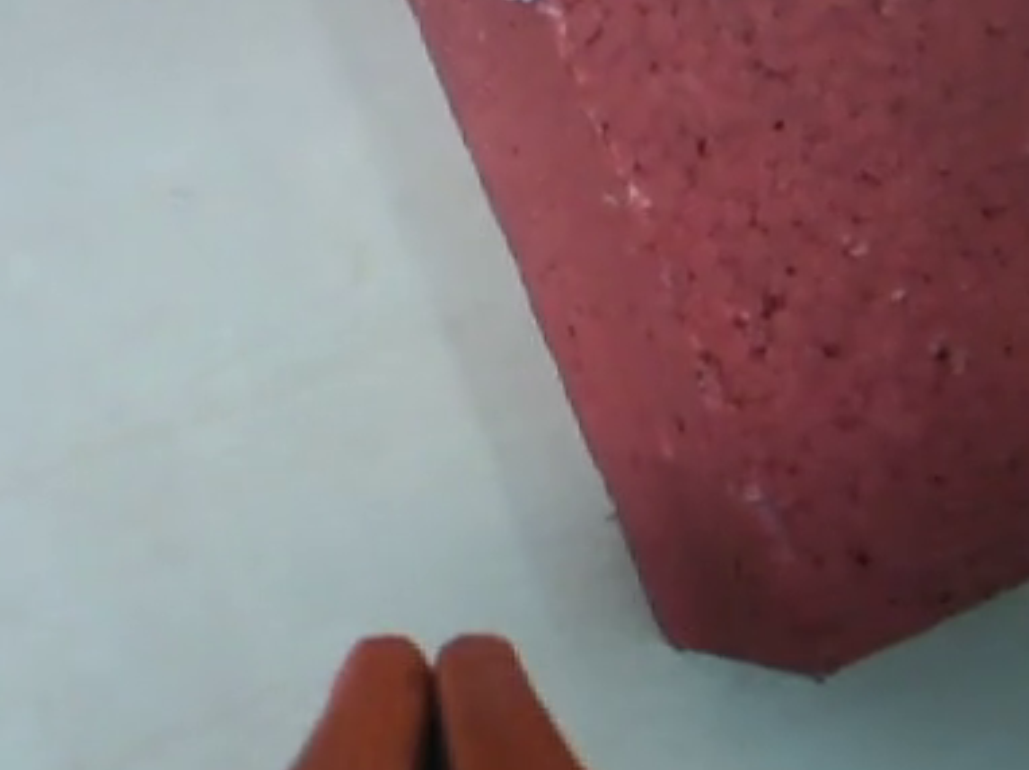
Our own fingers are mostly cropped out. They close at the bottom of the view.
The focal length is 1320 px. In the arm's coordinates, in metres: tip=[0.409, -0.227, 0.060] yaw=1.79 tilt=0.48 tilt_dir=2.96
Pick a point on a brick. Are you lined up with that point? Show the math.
Brick: at (866, 111)
Spot straight below the gripper: (328, 650)
Error right in the picture ~ 0.058 m
Error up in the picture ~ 0.068 m
Picture right, in the arm's axes = (cos(yaw), sin(yaw)) = (cos(1.79), sin(1.79)) = (-0.217, 0.976)
Picture up, in the arm's axes = (-sin(yaw), cos(yaw)) = (-0.976, -0.217)
Move = error right * picture right + error up * picture up = 0.058 * (-0.217, 0.976) + 0.068 * (-0.976, -0.217) = (-0.079, 0.042) m
Goal = tip + move = (0.409, -0.227) + (-0.079, 0.042) = (0.330, -0.185) m
Distance to move = sqrt((-0.079)**2 + 0.042**2) = 0.089 m
Lined up (within 0.02 m)? 0.089 >= 0.02, so no
